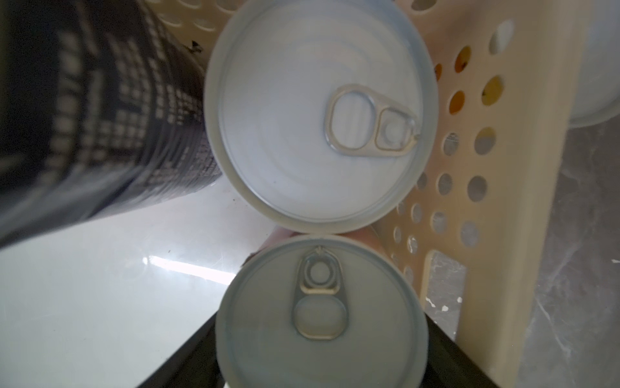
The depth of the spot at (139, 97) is 48 millimeters.
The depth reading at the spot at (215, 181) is 130 millimeters.
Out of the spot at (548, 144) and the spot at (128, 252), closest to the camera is the spot at (548, 144).
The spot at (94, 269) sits 131 millimeters from the camera.
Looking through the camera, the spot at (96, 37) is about 38 millimeters away.
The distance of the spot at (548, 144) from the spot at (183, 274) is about 176 millimeters.
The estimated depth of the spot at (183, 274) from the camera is 137 millimeters.
